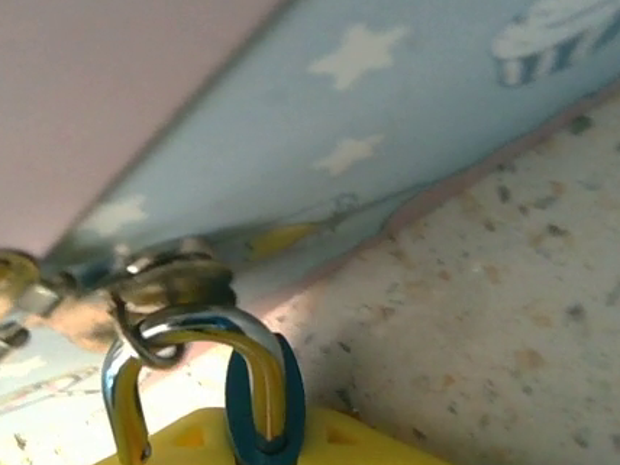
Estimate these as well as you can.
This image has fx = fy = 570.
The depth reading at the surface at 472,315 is eight centimetres.
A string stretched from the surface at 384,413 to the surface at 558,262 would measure four centimetres.
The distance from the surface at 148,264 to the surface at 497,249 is five centimetres.
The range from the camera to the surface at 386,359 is nine centimetres.
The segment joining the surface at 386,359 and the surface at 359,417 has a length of one centimetre.
